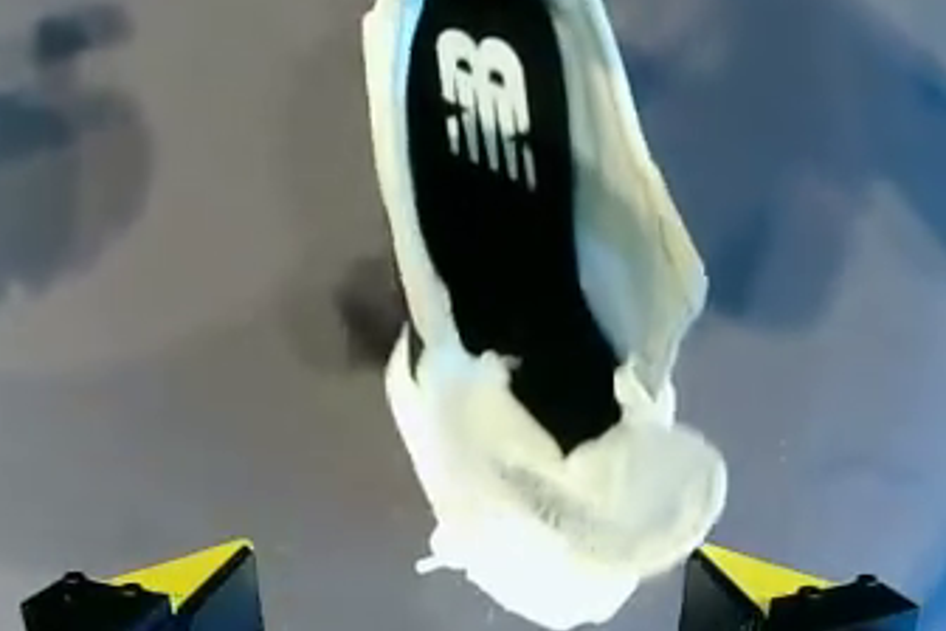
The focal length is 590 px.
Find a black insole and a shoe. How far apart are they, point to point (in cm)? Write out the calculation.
Black insole: pixel (494, 167), depth ~ 20.4 cm
Shoe: pixel (556, 285), depth ~ 21.7 cm
Gap in the image plane ~ 4.7 cm
Depth gap = 21.7 - 20.4 = 1.3 cm
Distance = sqrt(gap in the image plane**2 + depth gap**2) = sqrt(4.7**2 + 1.3**2) = 4.9 cm
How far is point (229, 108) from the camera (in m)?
0.228
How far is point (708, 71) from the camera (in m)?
0.234
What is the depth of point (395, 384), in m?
0.249
